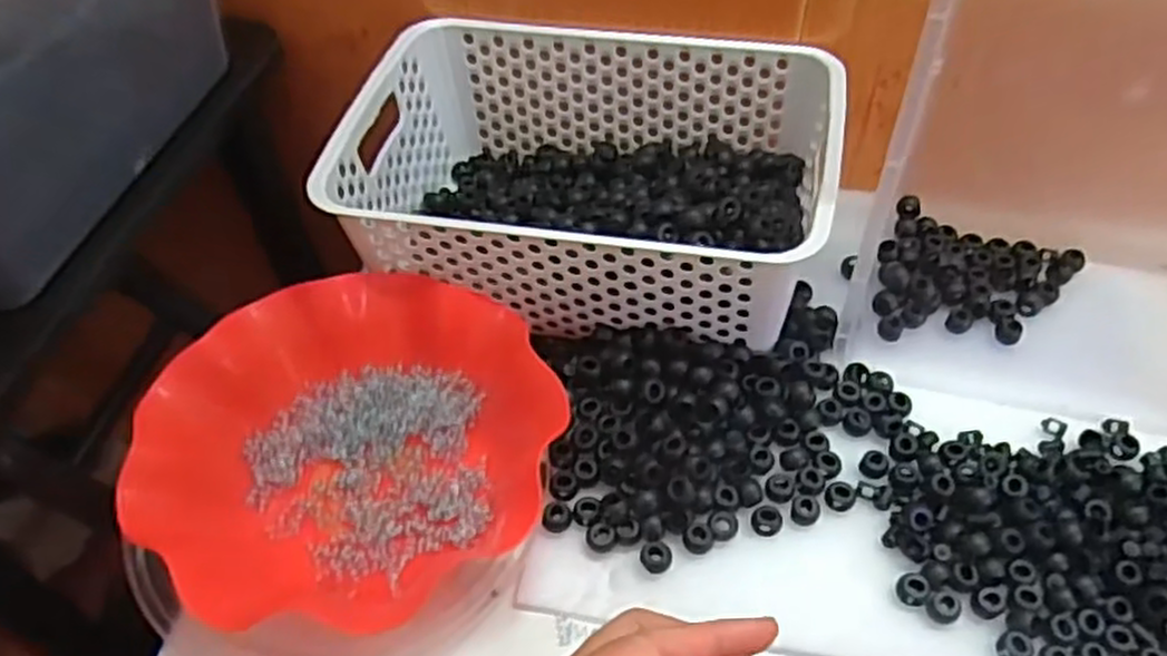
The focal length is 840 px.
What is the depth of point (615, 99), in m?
0.514
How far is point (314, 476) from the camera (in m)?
0.453
